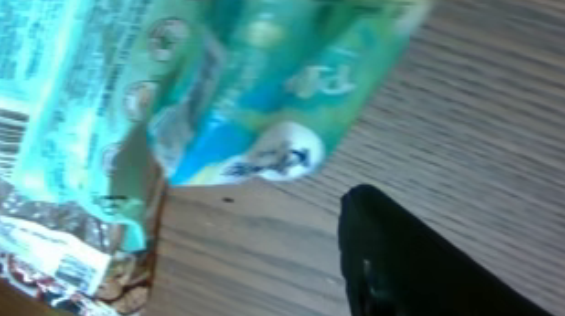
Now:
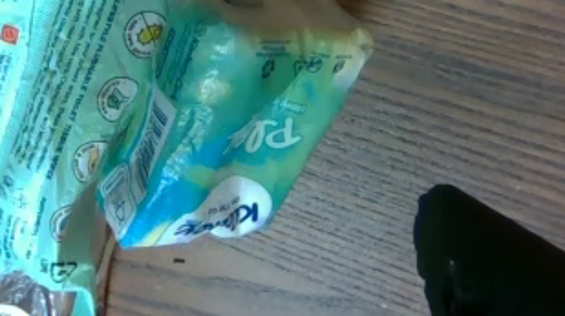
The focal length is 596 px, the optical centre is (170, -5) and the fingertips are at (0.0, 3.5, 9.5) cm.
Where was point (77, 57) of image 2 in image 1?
out of view
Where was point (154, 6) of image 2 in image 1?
out of view
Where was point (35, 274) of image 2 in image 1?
[88, 206]
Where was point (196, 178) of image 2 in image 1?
[246, 121]
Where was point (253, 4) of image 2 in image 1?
out of view
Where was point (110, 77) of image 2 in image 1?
[162, 18]
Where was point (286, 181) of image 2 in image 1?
[339, 128]
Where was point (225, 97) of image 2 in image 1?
[278, 41]
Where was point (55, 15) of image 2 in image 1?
out of view
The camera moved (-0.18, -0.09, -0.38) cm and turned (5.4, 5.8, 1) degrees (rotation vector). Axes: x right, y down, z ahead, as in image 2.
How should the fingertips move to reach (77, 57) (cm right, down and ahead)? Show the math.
Same point in image 1: out of view, so can't triangulate
Depth by eye ≈ 16.3 cm
Right of the camera = (x − centre x) × depth ÷ focal length = (77 − 170) × 16.3 ÷ 596 = -2.5 cm
Down from the camera = (y − centre y) × depth ÷ focal length = (57 − (-5)) × 16.3 ÷ 596 = 1.7 cm
Offset = (right, down, depth) − fingertips = (-2.5, 1.7, 16.3) − (0.0, 3.5, 9.5) = (-2.5, -1.8, 6.8) cm
Between the fingers? no
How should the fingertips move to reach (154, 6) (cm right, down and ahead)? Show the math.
Same point in image 1: out of view, so can't triangulate
Depth by eye ≈ 15.9 cm
Right of the camera = (x − centre x) × depth ÷ focal length = (154 − 170) × 15.9 ÷ 596 = -0.4 cm
Down from the camera = (y − centre y) × depth ÷ focal length = (6 − (-5)) × 15.9 ÷ 596 = 0.3 cm
Offset = (right, down, depth) − fingertips = (-0.4, 0.3, 15.9) − (0.0, 3.5, 9.5) = (-0.4, -3.2, 6.4) cm
Between the fingers? no
